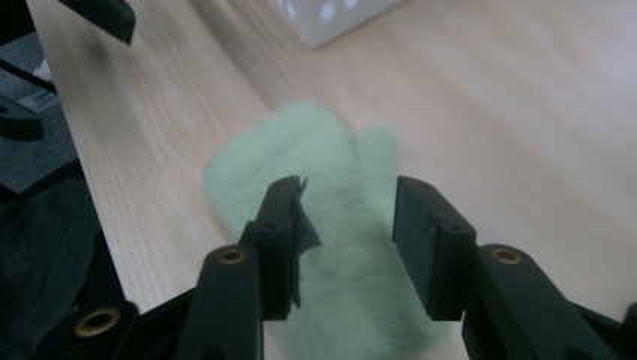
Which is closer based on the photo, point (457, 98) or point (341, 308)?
point (341, 308)

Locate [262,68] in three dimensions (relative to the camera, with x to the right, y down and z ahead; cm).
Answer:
(-3.3, -6.6, 19.2)

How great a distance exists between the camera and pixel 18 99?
1.128 meters

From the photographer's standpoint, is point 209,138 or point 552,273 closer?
point 552,273

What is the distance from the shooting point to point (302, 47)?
0.195 metres

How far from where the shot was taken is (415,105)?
0.548ft

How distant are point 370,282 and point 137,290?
10.5 centimetres

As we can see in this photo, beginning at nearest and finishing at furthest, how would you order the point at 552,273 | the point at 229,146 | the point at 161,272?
the point at 552,273, the point at 161,272, the point at 229,146

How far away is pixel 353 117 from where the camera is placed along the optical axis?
0.169 meters

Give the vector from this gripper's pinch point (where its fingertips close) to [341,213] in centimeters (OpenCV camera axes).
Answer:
(0.2, 0.8, 2.9)

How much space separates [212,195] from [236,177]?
0.048ft

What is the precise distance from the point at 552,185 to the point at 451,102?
5.9cm

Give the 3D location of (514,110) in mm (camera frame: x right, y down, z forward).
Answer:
(96, -34, 158)

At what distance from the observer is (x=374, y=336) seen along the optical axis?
0.126 metres

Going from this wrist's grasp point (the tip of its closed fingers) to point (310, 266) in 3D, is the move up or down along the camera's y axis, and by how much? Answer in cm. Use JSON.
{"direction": "down", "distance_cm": 3.1}

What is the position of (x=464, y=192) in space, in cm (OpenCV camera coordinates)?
(6.5, 0.6, 14.5)

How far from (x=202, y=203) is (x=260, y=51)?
0.099 metres

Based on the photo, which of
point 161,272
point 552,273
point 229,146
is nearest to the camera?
point 552,273

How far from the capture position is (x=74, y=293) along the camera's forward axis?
0.234 meters

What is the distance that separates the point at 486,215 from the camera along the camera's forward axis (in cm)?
13.9

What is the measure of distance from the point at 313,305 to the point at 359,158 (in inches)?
2.71

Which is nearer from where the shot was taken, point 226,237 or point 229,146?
point 226,237

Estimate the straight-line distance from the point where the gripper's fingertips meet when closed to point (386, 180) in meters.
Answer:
0.040

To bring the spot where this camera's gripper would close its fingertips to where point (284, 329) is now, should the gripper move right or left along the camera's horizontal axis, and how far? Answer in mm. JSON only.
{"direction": "left", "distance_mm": 22}

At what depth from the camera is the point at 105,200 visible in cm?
17.0

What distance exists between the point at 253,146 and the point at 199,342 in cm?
13.1

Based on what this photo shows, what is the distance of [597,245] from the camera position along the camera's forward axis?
5.05 inches
